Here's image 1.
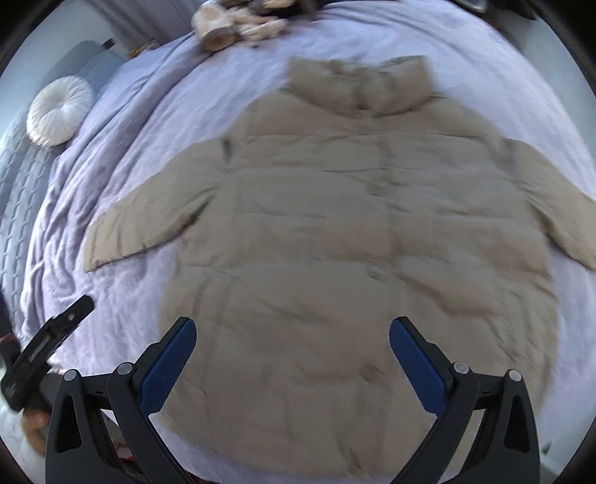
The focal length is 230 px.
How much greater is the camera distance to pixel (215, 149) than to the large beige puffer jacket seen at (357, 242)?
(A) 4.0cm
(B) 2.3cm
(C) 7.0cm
C
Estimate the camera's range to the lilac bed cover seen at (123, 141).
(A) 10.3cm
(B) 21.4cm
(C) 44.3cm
C
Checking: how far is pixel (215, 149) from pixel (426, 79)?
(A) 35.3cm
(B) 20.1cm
A
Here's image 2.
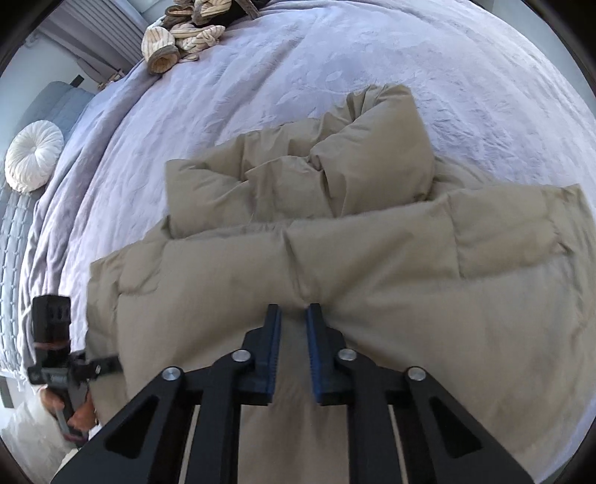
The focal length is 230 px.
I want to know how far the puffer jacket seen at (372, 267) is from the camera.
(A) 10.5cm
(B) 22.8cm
A
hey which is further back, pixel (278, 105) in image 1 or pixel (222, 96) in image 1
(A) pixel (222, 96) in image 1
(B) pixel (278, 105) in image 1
A
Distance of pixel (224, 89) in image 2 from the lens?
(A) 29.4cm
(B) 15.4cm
A
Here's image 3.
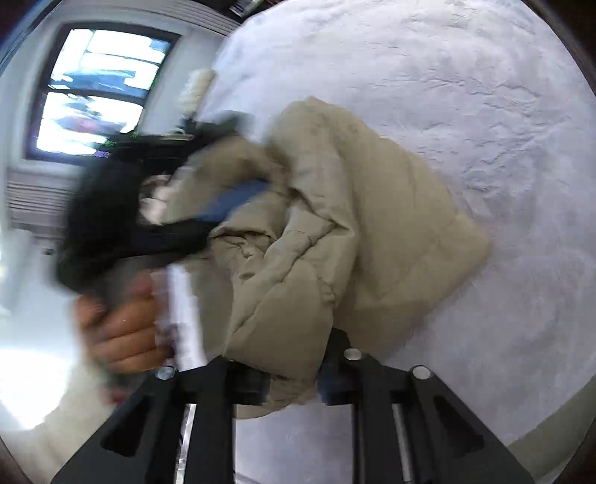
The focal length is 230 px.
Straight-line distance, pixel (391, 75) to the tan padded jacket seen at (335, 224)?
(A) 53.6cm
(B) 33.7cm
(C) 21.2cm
C
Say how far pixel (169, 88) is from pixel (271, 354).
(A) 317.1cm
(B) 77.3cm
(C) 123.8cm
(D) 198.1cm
D
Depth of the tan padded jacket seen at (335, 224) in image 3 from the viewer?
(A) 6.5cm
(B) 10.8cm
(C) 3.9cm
B
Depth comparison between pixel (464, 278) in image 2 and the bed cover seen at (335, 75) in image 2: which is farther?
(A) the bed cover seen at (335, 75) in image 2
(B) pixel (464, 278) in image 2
A
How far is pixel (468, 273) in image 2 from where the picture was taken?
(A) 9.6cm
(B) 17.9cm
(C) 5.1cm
A
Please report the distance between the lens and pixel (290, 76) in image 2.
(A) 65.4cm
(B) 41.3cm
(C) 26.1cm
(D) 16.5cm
C
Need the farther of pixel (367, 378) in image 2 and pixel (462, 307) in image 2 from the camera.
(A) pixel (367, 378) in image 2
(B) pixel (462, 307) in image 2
B
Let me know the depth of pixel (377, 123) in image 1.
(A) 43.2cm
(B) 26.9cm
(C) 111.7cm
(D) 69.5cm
B
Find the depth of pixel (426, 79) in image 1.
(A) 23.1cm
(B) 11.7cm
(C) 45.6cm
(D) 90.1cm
A
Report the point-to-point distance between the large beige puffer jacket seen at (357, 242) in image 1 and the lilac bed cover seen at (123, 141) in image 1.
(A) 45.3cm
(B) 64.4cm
B
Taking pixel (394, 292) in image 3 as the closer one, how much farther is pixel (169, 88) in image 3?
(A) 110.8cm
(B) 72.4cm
A
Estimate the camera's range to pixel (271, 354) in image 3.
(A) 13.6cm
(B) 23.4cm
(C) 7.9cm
C
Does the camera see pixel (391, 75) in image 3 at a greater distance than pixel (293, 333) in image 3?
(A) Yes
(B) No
A
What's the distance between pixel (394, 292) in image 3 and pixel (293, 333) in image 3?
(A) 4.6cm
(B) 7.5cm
B
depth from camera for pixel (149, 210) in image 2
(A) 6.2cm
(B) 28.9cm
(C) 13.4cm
B
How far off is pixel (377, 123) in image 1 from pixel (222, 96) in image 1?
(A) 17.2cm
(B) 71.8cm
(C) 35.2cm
C
